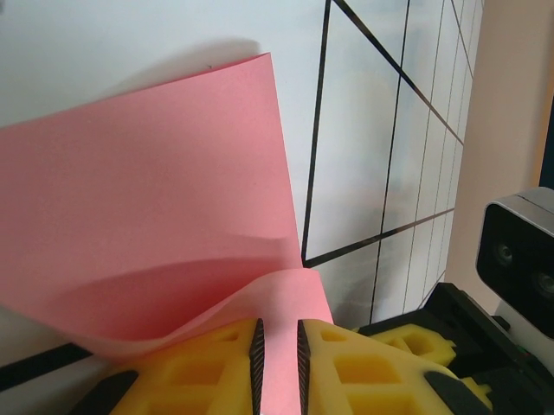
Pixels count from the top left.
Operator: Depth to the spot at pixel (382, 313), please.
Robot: Approximately 243 millimeters.
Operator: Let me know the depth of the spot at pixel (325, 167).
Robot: I'd estimate 135 millimeters.
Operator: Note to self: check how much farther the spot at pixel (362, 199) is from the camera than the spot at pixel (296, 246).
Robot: By about 55 millimeters.
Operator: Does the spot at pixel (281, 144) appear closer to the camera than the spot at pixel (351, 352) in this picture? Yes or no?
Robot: No.
